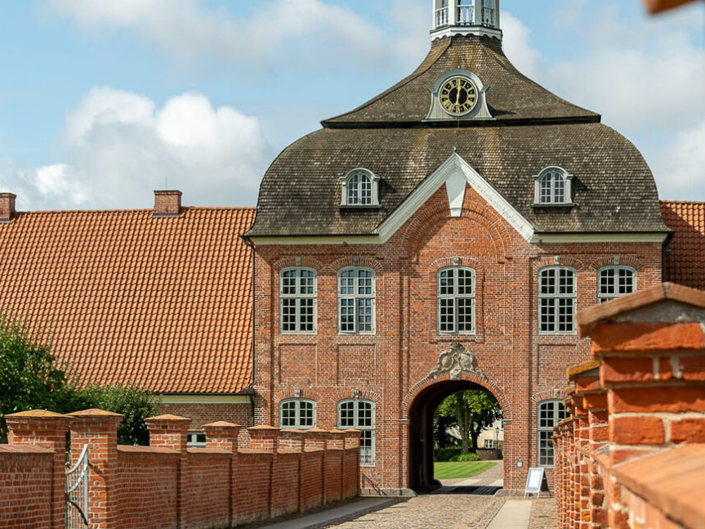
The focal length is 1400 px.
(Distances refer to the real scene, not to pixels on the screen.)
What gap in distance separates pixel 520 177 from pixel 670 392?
1420 inches

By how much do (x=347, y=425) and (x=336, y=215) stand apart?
6191 millimetres

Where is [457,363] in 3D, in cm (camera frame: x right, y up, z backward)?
(304, -288, -4095)

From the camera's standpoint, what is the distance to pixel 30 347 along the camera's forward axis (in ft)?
113

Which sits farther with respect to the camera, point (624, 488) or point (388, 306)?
point (388, 306)

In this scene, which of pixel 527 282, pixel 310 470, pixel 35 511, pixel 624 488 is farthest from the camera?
pixel 527 282

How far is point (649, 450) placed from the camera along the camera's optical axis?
17.2 ft

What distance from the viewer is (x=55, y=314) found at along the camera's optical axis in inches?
1769

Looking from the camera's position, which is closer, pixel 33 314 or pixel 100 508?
pixel 100 508

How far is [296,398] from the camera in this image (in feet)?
136

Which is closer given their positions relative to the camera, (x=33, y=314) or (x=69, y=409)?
(x=69, y=409)

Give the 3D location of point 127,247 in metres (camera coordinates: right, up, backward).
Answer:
(-7.65, 0.58, -47.26)

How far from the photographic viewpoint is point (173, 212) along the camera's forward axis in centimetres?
4816

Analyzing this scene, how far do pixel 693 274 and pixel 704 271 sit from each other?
410 millimetres

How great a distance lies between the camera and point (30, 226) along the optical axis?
4839 cm

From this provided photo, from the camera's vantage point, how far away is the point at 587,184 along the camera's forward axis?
132ft

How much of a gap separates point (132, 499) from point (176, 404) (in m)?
21.6

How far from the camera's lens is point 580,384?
9.38m

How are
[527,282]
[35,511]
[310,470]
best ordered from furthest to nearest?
[527,282] → [310,470] → [35,511]

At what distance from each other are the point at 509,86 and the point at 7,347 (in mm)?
18058

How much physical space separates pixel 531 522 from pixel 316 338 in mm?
14387

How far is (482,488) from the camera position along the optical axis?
149 ft

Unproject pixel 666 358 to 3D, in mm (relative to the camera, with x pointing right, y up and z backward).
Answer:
(1130, -338, -5086)
